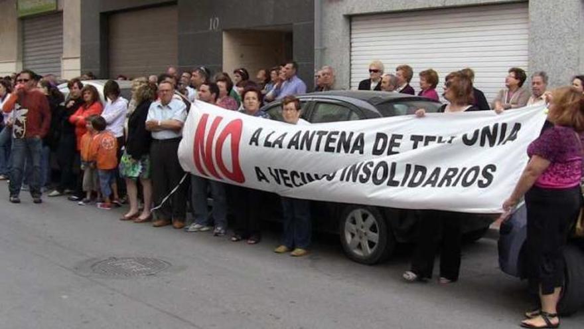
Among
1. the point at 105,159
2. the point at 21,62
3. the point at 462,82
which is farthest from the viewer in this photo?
the point at 21,62

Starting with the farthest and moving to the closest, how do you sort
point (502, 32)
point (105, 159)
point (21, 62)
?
point (21, 62), point (502, 32), point (105, 159)

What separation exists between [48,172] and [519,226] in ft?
27.5

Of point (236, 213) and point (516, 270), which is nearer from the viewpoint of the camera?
point (516, 270)

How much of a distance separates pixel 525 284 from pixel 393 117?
188 cm

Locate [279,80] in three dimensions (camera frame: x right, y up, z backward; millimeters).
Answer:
(-203, 1384, -12148)

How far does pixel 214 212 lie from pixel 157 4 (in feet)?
38.7

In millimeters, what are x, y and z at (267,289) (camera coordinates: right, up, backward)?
(-204, -1050, -6180)

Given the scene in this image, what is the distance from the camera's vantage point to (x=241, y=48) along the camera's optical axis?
666 inches

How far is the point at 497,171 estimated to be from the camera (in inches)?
227

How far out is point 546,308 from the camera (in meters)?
5.23

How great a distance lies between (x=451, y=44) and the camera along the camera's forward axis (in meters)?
12.3

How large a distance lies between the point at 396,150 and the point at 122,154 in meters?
4.59

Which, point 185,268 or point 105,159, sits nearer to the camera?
point 185,268

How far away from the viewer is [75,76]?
22.5 metres

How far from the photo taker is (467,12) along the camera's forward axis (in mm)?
12039

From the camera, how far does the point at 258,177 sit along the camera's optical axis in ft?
24.9

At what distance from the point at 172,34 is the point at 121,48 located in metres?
2.84

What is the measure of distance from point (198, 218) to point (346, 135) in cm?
262

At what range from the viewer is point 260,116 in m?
7.96

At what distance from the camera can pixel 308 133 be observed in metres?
7.20

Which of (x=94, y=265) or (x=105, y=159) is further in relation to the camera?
(x=105, y=159)

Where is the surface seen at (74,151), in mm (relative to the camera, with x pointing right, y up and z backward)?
(-3226, 187, -10898)
